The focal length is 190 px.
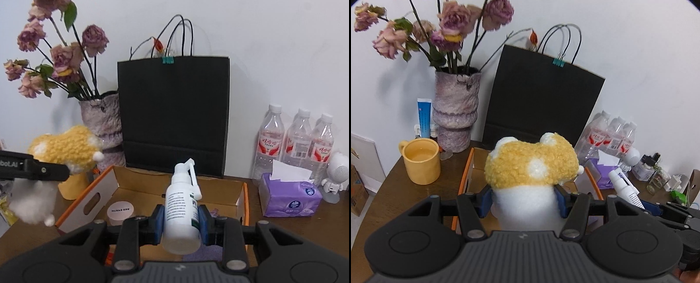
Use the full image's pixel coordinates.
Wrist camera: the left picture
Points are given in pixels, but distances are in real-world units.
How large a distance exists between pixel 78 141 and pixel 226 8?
441 mm

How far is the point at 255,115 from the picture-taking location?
46.0cm

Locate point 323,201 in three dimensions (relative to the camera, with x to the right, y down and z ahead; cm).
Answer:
(40.8, 15.1, 38.3)

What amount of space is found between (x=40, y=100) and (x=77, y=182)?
0.558 m

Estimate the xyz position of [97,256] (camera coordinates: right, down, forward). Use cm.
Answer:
(-3.3, 4.6, 6.3)

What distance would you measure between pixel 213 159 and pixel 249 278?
0.370 metres

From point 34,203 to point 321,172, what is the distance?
0.579m

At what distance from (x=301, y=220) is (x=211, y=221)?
38.6 centimetres

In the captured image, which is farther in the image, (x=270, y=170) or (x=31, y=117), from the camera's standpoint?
(x=31, y=117)

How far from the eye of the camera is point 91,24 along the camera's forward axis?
1.624 feet

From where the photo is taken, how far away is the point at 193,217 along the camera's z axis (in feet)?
0.392

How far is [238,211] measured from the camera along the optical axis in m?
0.367

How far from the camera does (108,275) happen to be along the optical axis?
0.046m

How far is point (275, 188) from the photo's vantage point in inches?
14.14

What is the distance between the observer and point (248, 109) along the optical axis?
0.461 m

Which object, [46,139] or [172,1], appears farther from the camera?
[172,1]

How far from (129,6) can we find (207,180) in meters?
0.527

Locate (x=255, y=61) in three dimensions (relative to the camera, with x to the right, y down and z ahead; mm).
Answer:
(194, -201, 406)

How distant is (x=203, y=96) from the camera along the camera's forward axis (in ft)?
1.202

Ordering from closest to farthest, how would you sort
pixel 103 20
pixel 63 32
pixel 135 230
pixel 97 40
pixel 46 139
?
1. pixel 135 230
2. pixel 46 139
3. pixel 97 40
4. pixel 103 20
5. pixel 63 32

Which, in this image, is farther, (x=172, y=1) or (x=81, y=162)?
(x=172, y=1)

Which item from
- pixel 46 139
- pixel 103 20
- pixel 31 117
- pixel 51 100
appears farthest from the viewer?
pixel 31 117

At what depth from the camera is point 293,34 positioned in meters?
0.341
